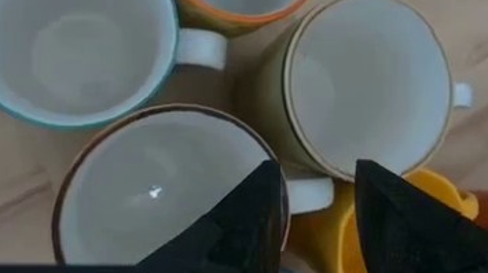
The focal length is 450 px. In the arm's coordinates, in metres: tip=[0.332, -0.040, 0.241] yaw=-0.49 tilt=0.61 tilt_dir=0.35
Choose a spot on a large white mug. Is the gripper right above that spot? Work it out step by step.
Large white mug: pixel (165, 162)
Going straight down, the gripper lands at: (215, 170)
Gap right in the image ≈ -0.020 m
Gap up in the image ≈ 0.003 m
Image right, in the arm's axes = (cos(yaw), sin(yaw)) = (cos(-0.49), sin(-0.49)) = (0.882, -0.471)
Image up, in the arm's axes = (-sin(yaw), cos(yaw)) = (0.471, 0.882)
Move = gap right × image right + gap up × image up = -0.020 × (0.882, -0.471) + 0.003 × (0.471, 0.882) = (-0.016, 0.012) m
Target = tip + move = (0.332, -0.040) + (-0.016, 0.012) = (0.316, -0.028) m
Distance to move = √((-0.016)² + 0.012²) = 0.02000 m
Lined up (within 0.02 m)? 0.02000 ≥ 0.02, so no
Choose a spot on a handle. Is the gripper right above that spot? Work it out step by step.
Handle: pixel (202, 47)
Going straight down, the gripper lands at: (215, 170)
Gap right in the image ≈ -0.004 m
Gap up in the image ≈ 0.057 m
Image right, in the arm's axes = (cos(yaw), sin(yaw)) = (cos(-0.49), sin(-0.49)) = (0.882, -0.471)
Image up, in the arm's axes = (-sin(yaw), cos(yaw)) = (0.471, 0.882)
Move = gap right × image right + gap up × image up = -0.004 × (0.882, -0.471) + 0.057 × (0.471, 0.882) = (0.023, 0.052) m
Target = tip + move = (0.332, -0.040) + (0.023, 0.052) = (0.355, 0.012) m
Distance to move = √(0.023² + 0.052²) = 0.057 m
Lined up (within 0.02 m)? 0.057 ≥ 0.02, so no
